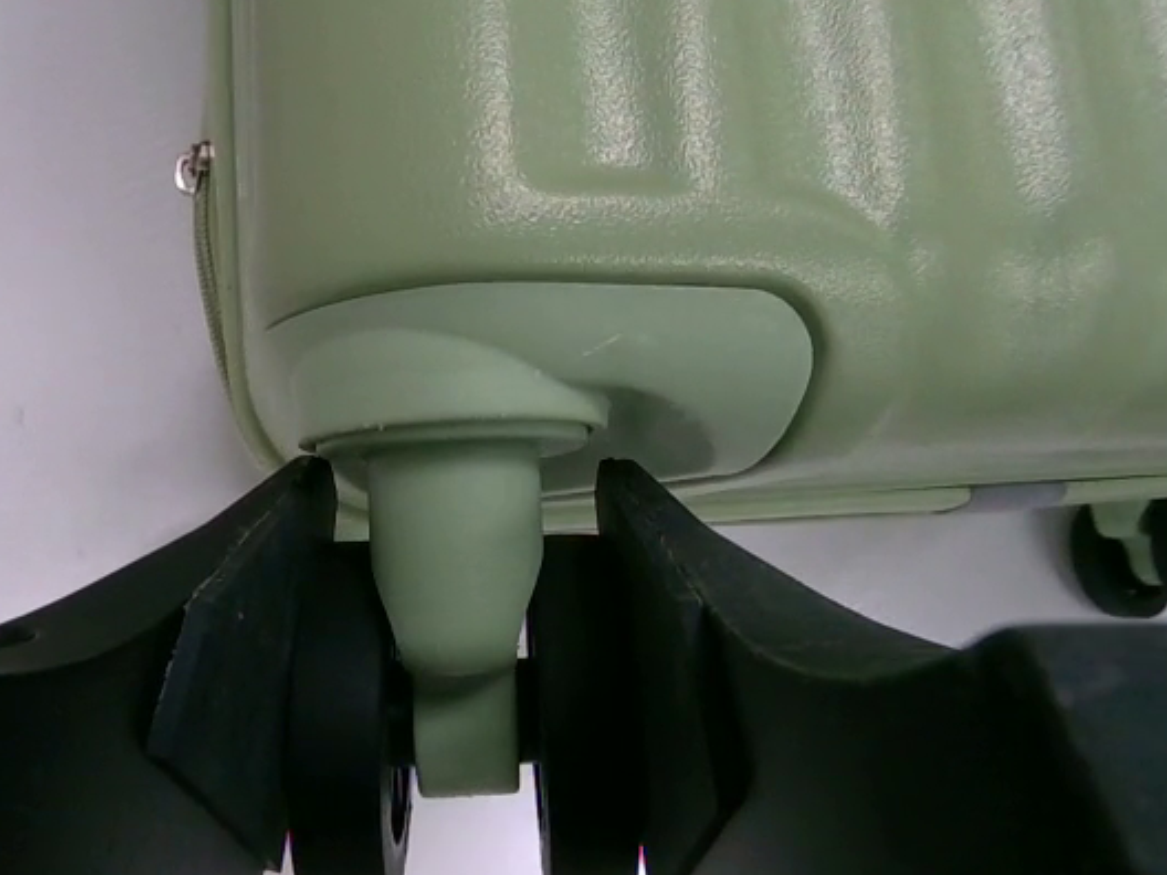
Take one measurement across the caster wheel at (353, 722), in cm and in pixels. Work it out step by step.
Real span ≈ 1.4 cm
Edge pixels: (288, 722), (392, 722)
Span in the image = 392 - 288 = 104 px
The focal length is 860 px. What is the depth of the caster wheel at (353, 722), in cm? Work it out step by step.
Depth = focal length * real span / span in the image = 860 * 1.4 / 104 = 11.6 cm
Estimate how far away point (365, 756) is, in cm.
11.1
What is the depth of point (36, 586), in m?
0.299
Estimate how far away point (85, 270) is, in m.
0.327
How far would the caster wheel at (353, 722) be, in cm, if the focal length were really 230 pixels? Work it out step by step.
Depth = focal length * real span / span in the image = 230 * 1.4 / 104 = 3.1 cm
